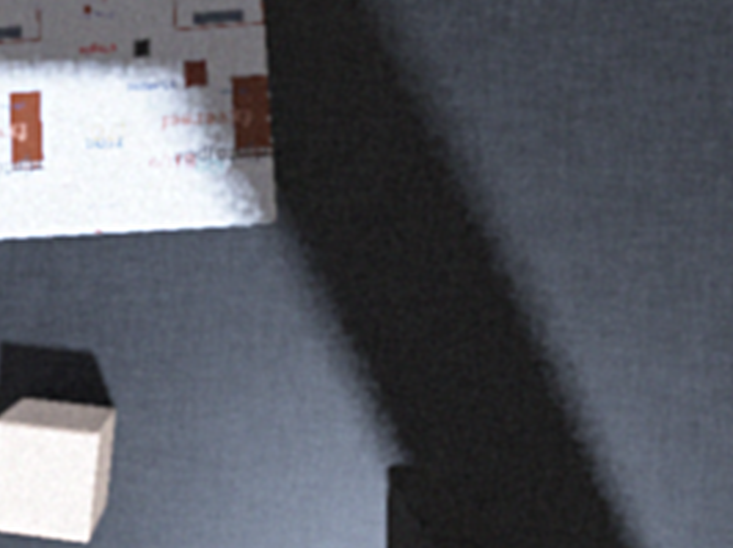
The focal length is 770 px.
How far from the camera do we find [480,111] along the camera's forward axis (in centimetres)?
27.9

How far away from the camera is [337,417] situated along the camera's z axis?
0.278 metres

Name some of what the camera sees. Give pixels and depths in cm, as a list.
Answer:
- box (26, 45): 16.7 cm
- cube (50, 469): 23.2 cm

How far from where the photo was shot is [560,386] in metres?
0.289

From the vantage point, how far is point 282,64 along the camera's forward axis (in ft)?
0.878

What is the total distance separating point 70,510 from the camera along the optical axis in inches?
9.20
